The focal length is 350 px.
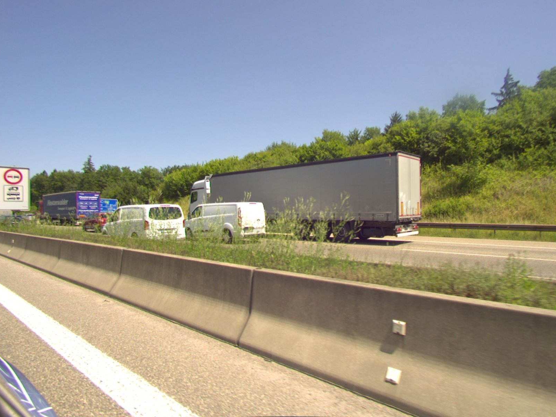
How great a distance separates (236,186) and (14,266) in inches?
511

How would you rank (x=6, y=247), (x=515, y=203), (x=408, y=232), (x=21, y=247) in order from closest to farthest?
(x=21, y=247)
(x=6, y=247)
(x=408, y=232)
(x=515, y=203)

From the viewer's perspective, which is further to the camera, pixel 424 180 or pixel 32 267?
pixel 424 180

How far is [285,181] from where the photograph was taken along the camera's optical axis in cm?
1901

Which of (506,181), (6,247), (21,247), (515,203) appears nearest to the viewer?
(21,247)

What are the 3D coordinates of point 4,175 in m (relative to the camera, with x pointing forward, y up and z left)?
(16.54, 1.49, 12.60)

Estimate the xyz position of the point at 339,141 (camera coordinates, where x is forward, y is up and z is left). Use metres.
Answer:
(38.83, 7.32, -6.98)

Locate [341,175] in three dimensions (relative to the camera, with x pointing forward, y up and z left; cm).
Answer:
(1657, 154, -307)

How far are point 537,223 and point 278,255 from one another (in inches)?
613

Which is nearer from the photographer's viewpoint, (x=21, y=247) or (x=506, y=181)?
(x=21, y=247)

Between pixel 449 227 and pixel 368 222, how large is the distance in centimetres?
636

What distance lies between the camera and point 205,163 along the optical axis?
48.9 metres

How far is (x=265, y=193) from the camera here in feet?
66.0

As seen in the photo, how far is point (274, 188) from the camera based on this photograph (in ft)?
64.3

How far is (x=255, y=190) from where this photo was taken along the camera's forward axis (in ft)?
68.0

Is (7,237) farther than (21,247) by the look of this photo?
Yes

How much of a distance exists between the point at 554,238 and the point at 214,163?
39.9 m

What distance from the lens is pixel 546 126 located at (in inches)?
934

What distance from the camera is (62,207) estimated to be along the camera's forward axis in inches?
1762

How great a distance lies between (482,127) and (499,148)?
2184 millimetres

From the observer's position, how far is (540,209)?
1954 cm

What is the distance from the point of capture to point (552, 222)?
1848 cm

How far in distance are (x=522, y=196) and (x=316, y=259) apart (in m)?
17.8
